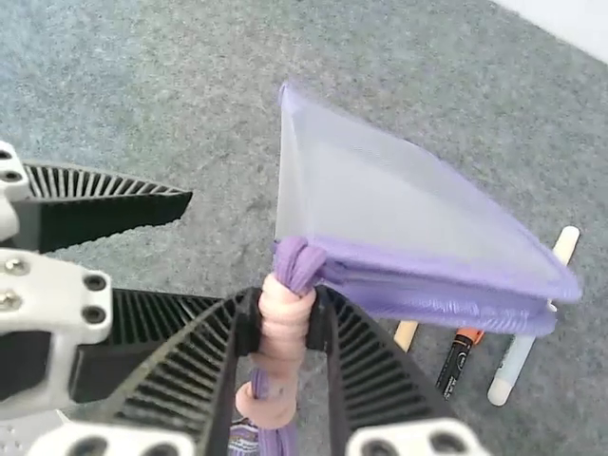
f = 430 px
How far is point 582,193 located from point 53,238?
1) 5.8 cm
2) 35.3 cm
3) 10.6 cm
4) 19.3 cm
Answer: 2
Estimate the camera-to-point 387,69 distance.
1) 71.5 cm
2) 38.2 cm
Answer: 2
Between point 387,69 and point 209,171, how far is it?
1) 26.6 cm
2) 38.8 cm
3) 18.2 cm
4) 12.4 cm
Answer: 3
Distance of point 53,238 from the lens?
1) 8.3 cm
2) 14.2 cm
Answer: 2
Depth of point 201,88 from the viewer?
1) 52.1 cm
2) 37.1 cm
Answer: 2
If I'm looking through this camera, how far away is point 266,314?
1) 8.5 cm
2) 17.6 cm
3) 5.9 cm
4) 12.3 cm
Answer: 4
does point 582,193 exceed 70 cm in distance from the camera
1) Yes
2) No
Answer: 2
